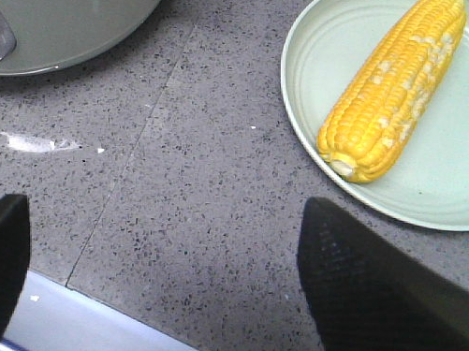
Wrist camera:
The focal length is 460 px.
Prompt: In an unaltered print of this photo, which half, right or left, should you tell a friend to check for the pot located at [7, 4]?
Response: Left

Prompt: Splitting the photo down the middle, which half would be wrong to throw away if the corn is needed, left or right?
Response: Right

